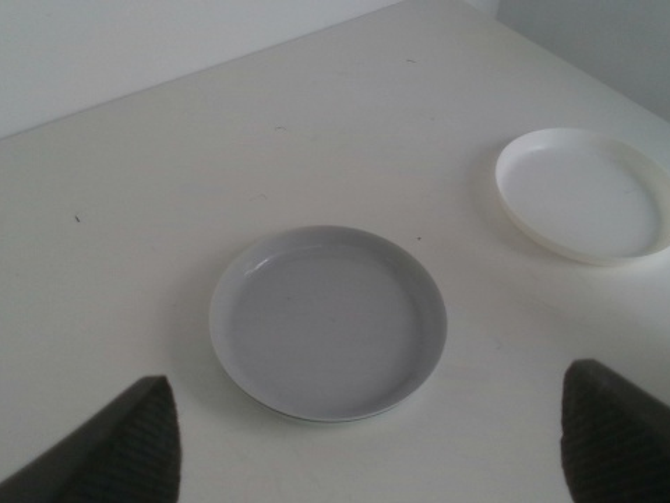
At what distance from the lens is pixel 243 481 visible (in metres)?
0.416

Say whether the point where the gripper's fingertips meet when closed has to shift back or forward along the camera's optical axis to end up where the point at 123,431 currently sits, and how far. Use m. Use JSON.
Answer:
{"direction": "back", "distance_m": 0.024}

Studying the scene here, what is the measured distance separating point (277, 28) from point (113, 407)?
0.717m

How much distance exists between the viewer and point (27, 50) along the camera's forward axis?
23.64 inches

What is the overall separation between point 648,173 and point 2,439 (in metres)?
0.621

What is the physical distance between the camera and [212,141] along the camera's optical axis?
2.161 feet

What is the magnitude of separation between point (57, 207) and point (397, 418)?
360 millimetres

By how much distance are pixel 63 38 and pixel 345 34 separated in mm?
355

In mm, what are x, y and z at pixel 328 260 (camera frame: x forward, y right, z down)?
(546, -5, 8)

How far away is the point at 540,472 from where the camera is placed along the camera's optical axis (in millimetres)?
425

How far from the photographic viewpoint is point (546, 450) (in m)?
0.437

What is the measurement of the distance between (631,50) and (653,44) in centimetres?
3.3

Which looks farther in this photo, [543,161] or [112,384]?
[543,161]

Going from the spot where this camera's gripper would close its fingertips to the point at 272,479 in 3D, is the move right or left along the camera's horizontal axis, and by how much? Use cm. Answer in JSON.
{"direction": "left", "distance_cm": 4.9}

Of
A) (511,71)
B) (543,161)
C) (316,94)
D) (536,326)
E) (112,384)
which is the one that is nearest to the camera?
(112,384)

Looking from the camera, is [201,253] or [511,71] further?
[511,71]

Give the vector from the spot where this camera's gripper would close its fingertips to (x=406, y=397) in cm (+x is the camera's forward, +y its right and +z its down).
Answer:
(32.1, 4.2, 7.3)

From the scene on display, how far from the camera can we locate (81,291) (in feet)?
1.703

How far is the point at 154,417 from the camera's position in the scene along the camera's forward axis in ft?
0.346

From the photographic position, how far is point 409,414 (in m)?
0.453

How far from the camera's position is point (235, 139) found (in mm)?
664

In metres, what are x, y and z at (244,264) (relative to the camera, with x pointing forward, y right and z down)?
(0.524, -0.074, 0.011)

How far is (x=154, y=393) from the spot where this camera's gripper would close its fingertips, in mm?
41

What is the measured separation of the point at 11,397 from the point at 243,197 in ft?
0.841

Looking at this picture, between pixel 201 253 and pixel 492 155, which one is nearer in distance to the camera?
pixel 201 253

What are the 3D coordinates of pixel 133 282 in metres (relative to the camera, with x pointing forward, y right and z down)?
(0.527, -0.165, 0.026)

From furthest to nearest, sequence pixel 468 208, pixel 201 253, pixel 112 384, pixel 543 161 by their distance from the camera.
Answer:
pixel 543 161 > pixel 468 208 > pixel 201 253 > pixel 112 384
